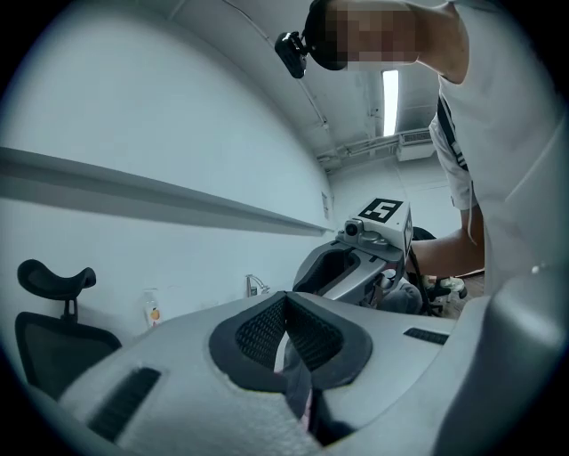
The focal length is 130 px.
Depth to the surface at <182, 190>, please. Give it in mm.
Answer: 582 mm
How far back from the lens is the surface at <258, 225>? Give it in mm.
Answer: 1190 mm
how far the surface at <324, 197> from the surface at <195, 150>
Give it in mm.
Answer: 2512 mm
What is the distance between the camera and the surface at <361, 280>? Give it in mm.
Answer: 124 mm
